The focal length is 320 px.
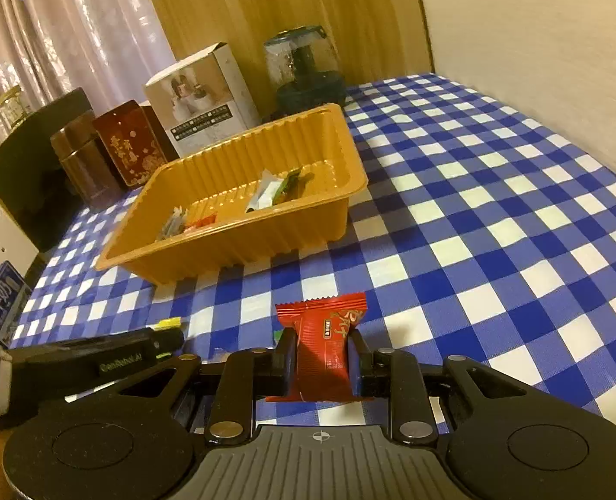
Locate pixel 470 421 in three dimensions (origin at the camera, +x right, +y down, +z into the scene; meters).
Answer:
(0.033, 0.035, 0.054)

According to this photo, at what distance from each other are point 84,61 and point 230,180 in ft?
4.757

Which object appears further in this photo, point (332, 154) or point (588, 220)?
point (332, 154)

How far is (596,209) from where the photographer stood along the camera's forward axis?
0.215m

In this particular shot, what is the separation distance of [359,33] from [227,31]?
0.858 ft

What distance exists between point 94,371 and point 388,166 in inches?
13.63

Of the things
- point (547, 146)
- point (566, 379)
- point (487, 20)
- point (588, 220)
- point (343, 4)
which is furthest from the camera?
point (343, 4)

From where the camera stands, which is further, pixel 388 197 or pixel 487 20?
pixel 487 20

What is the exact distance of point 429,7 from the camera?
1.608 feet

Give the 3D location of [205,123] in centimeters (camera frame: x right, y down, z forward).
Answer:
(-17.1, -20.9, 49.0)

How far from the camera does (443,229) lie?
0.264m

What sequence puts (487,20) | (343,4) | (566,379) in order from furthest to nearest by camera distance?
(343,4) → (487,20) → (566,379)

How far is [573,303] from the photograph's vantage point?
169 millimetres

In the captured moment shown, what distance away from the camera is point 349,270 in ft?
0.863

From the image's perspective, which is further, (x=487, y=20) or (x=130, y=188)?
(x=130, y=188)

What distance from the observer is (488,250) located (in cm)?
23.0

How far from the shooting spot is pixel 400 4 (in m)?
0.501

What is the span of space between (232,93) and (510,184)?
1.365 feet

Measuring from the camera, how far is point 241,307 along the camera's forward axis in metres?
0.269

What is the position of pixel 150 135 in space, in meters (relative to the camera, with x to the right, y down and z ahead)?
(-0.290, -0.211, 0.518)

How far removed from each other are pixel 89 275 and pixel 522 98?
695mm

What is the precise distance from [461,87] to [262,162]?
0.397 metres

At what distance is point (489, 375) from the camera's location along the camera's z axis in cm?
7.3
